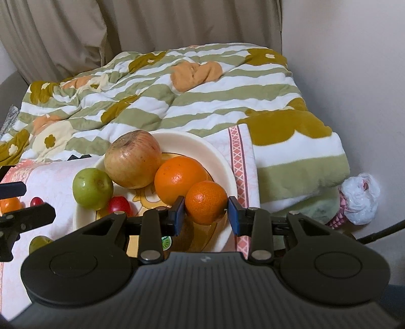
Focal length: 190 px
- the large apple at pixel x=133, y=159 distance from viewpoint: 194 millimeters
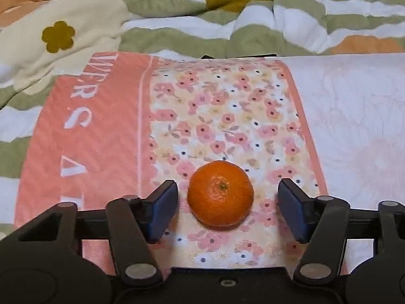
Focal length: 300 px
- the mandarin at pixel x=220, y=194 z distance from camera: 145 millimeters
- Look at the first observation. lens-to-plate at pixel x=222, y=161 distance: 207 millimeters
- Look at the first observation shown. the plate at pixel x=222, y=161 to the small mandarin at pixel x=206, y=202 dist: 91 millimeters
